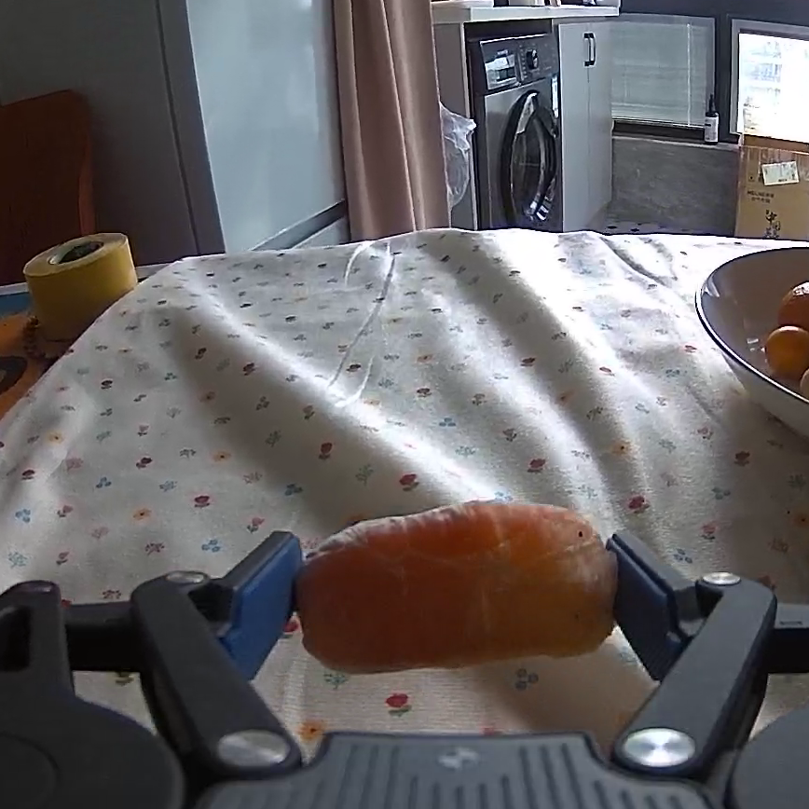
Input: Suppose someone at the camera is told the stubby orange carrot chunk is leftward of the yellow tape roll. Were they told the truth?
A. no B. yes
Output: A. no
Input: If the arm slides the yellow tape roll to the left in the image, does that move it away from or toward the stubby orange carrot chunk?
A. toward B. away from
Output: B. away from
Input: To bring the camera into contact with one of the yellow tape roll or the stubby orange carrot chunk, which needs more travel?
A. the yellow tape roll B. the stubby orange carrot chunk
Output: A. the yellow tape roll
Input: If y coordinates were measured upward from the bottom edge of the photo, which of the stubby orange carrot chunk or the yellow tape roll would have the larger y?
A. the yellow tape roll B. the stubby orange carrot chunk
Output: A. the yellow tape roll
